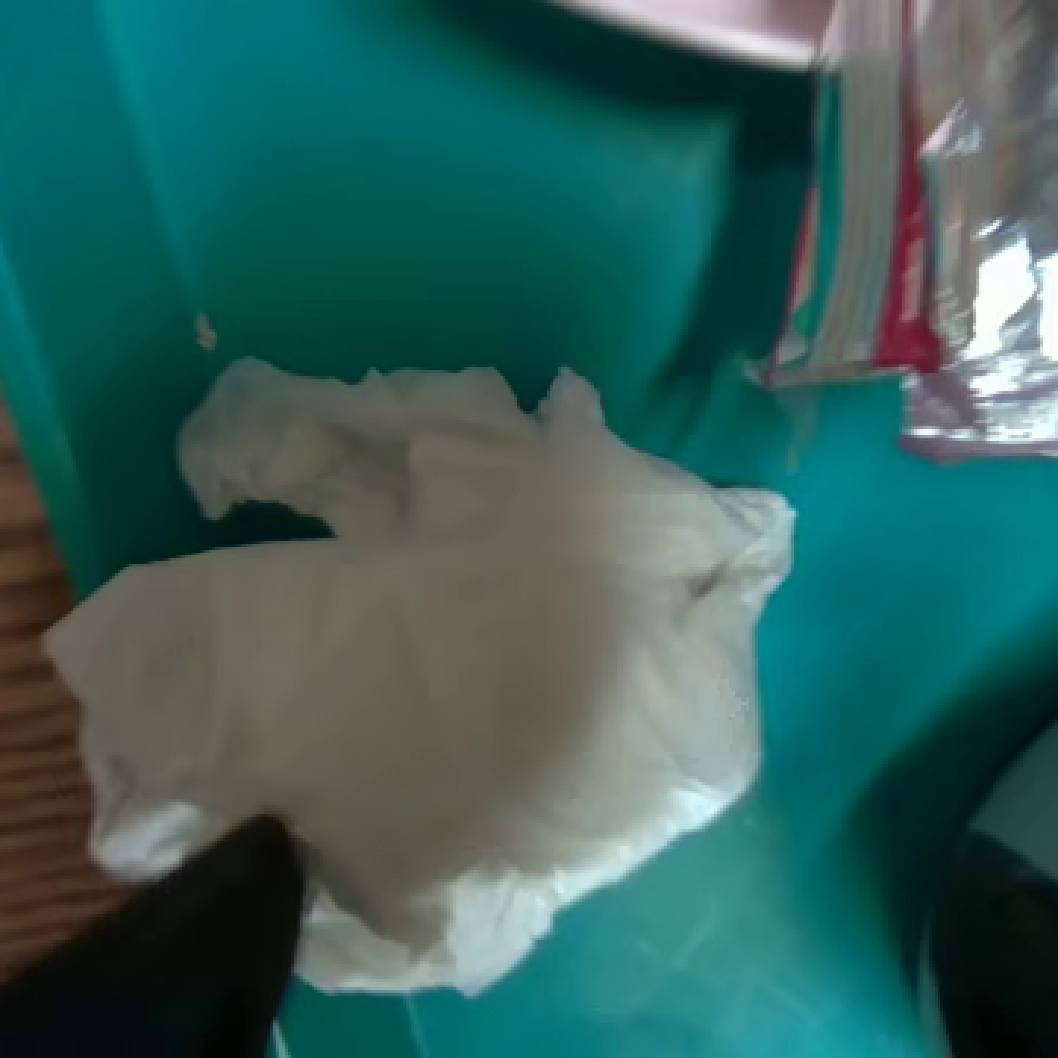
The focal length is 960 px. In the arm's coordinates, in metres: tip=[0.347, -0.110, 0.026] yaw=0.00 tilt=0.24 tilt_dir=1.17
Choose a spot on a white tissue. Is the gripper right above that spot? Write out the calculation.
White tissue: at (451, 680)
Going straight down, the gripper lands at: (609, 870)
Error right in the image ≈ -0.014 m
Error up in the image ≈ 0.022 m
Image right, in the arm's axes = (cos(yaw), sin(yaw)) = (cos(0.00), sin(0.00)) = (1.000, 0.000)
Image up, in the arm's axes = (-sin(yaw), cos(yaw)) = (0.000, 1.000)
Move = error right * image right + error up * image up = -0.014 * (1.000, 0.000) + 0.022 * (0.000, 1.000) = (-0.014, 0.022) m
Target = tip + move = (0.347, -0.110) + (-0.014, 0.022) = (0.333, -0.088) m
Distance to move = sqrt((-0.014)^2 + 0.022^2) = 0.026 m
Lined up (within 0.02 m)? 0.026 >= 0.02, so no
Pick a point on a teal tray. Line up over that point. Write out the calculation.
Teal tray: at (398, 180)
Going straight down, the gripper lands at: (609, 870)
Error right in the image ≈ -0.021 m
Error up in the image ≈ 0.069 m
Image right, in the arm's axes = (cos(yaw), sin(yaw)) = (cos(0.00), sin(0.00)) = (1.000, 0.000)
Image up, in the arm's axes = (-sin(yaw), cos(yaw)) = (0.000, 1.000)
Move = error right * image right + error up * image up = -0.021 * (1.000, 0.000) + 0.069 * (0.000, 1.000) = (-0.021, 0.069) m
Target = tip + move = (0.347, -0.110) + (-0.021, 0.069) = (0.326, -0.041) m
Distance to move = sqrt((-0.021)^2 + 0.069^2) = 0.072 m
Lined up before moving (within 0.02 m)? 0.072 >= 0.02, so no
